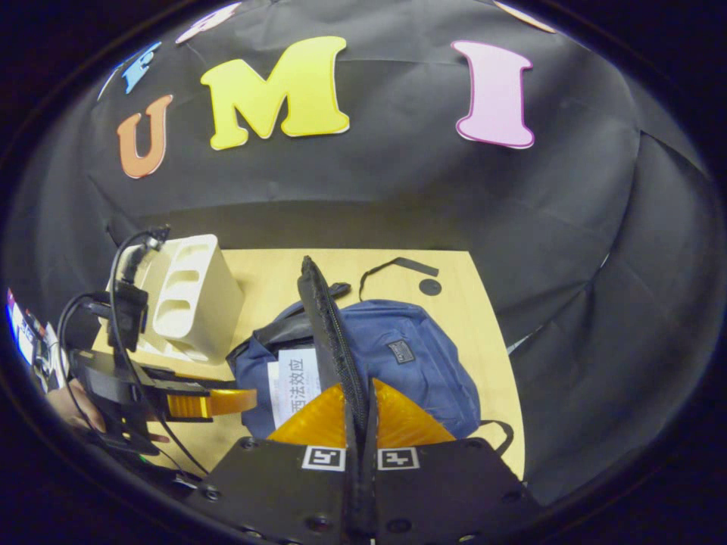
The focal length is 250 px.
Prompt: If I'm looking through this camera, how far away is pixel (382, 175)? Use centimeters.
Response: about 52.7 centimeters

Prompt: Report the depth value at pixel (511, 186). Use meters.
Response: about 0.484 meters

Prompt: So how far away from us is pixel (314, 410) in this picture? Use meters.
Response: about 0.096 meters

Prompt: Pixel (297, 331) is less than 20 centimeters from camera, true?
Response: no

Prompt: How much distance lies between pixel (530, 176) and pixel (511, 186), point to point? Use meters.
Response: about 0.060 meters

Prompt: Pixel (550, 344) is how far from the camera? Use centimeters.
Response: about 73.7 centimeters

